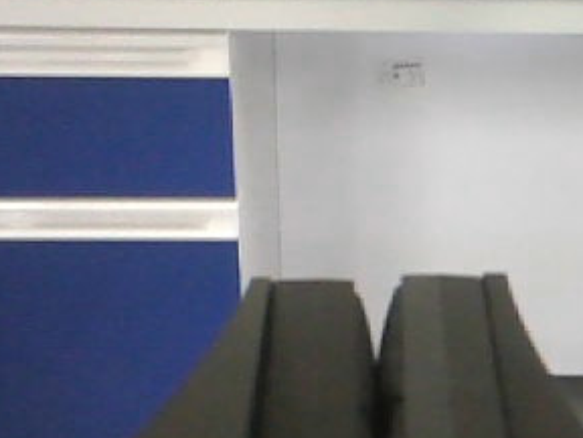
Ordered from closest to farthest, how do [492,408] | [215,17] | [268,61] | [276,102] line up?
[492,408], [215,17], [268,61], [276,102]

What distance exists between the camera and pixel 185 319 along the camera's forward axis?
2.821 feet

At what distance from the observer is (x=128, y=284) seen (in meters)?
0.84

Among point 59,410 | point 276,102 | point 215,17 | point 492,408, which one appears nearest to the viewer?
point 492,408

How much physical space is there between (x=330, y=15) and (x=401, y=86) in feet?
1.44

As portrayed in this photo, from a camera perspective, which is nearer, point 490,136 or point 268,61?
point 268,61

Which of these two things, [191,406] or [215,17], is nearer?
[191,406]

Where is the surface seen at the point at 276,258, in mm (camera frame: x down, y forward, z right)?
(45, 1162, -16)

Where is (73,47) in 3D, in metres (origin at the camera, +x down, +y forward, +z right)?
(-0.123, 0.720, -0.155)

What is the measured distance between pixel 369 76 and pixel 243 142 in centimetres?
33.5

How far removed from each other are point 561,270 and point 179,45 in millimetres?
698

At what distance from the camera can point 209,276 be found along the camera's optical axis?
0.83 m

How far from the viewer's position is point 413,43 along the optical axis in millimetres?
1074

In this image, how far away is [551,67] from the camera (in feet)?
3.54

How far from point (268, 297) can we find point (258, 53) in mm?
794

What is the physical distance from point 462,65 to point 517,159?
14.1 centimetres

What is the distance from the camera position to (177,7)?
0.68 metres

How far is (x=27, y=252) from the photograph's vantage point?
82.5 cm

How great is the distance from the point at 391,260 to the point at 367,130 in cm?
19.0

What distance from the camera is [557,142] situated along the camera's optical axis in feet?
3.72

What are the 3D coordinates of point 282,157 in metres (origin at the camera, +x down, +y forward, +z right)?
(-0.072, 1.169, -0.010)

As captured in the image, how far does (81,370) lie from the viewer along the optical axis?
0.89 metres

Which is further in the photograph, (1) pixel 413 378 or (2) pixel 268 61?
(2) pixel 268 61
